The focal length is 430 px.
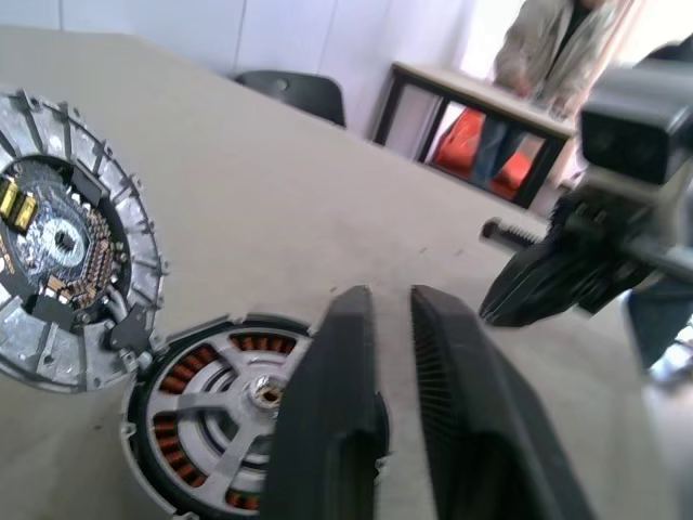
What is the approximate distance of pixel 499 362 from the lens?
69mm

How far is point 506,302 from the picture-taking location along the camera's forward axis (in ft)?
0.604

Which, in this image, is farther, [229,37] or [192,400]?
[229,37]

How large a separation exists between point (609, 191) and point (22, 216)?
9.25 inches

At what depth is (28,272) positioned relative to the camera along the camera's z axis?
4.38 inches

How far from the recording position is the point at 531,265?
0.655 feet

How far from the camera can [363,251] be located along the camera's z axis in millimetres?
319

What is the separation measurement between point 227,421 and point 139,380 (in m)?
0.034

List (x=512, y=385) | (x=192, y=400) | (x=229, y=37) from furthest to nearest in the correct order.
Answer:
(x=229, y=37) → (x=192, y=400) → (x=512, y=385)

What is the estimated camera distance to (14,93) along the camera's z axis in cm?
10.7

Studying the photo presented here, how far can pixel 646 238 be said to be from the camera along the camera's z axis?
0.199 metres

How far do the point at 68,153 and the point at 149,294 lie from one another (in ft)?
0.175

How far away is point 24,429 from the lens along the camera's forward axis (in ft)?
0.467

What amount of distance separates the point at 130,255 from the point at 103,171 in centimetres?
2.9

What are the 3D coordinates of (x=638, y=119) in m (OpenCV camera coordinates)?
(0.120, -0.060, 0.171)

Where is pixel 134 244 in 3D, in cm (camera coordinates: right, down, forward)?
(-7.4, -0.8, 14.8)

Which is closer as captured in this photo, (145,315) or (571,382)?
(145,315)
